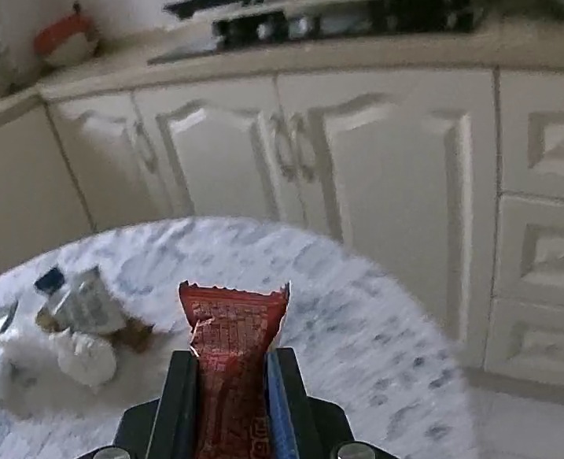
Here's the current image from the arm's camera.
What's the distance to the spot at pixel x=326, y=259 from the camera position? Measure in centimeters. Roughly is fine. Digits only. 41
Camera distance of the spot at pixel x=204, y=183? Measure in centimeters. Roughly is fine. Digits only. 112
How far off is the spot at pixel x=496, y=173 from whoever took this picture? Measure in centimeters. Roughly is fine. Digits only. 75
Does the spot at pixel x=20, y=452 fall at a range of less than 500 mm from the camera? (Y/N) Y
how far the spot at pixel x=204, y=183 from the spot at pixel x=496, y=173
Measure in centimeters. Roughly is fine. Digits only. 66
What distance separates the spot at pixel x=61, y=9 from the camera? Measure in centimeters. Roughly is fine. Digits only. 179
